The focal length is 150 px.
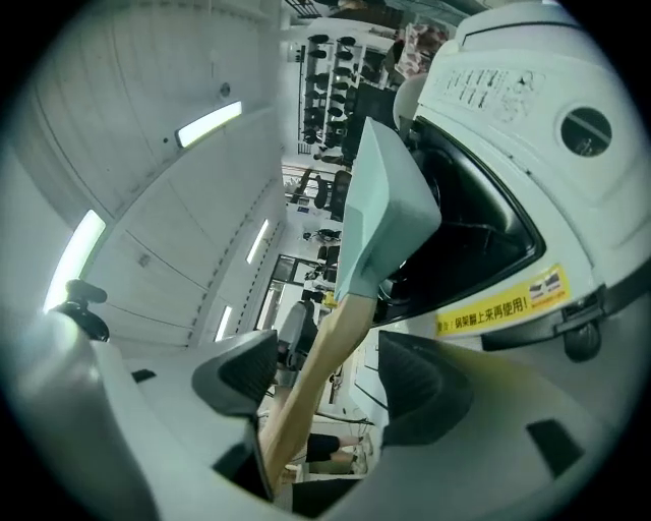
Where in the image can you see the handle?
(336,326)

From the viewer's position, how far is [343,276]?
8.00 inches

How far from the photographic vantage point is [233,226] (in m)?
2.708

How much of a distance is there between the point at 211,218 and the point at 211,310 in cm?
152.1

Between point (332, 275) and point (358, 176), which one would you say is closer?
point (358, 176)

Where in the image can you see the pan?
(387, 204)

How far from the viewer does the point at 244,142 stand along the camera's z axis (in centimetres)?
221.4

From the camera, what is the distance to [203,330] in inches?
78.45

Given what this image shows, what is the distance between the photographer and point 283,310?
13.660 ft

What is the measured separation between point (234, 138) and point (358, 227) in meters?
3.012

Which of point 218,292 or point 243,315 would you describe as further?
point 243,315

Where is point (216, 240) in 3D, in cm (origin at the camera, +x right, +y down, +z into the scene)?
(-186.4, -33.6, 229.9)

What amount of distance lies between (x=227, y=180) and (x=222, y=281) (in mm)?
1740

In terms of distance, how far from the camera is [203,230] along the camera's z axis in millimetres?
1962

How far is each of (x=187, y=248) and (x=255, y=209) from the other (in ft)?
6.101

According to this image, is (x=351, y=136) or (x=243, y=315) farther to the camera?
(x=243, y=315)

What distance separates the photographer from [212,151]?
5.283 feet

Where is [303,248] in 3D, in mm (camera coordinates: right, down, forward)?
(-662, -352, 4673)

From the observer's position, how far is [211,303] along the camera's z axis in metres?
2.187
